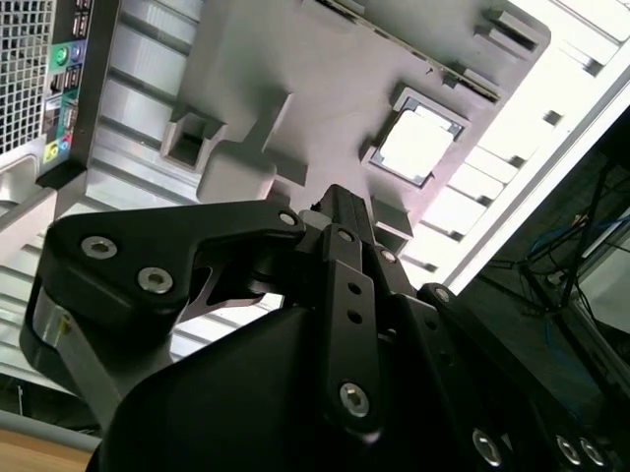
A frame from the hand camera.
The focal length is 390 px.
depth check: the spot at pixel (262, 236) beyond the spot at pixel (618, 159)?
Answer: no
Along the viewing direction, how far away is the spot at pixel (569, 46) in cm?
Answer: 26.6
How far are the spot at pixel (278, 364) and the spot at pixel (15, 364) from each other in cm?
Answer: 52.3
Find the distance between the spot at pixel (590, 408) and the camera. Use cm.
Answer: 176.0
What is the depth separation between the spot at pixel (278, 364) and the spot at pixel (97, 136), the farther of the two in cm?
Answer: 23.9
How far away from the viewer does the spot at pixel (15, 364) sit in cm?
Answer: 44.9
